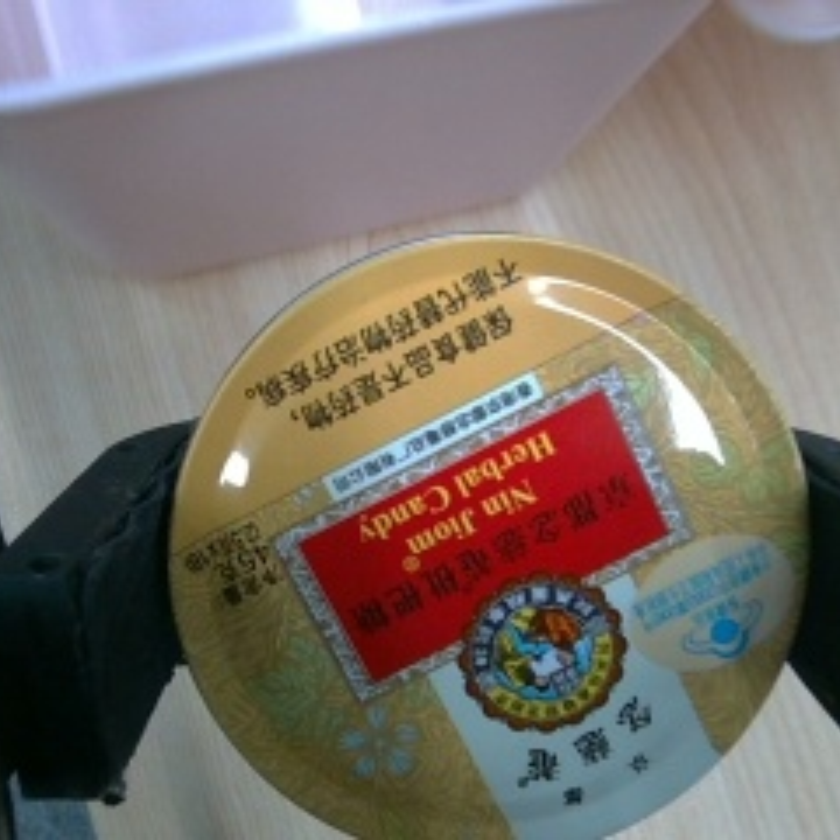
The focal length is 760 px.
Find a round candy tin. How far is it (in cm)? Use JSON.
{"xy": [488, 558], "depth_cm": 7.9}
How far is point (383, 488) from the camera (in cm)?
7.8
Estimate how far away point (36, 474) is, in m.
0.224
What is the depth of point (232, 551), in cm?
7.8
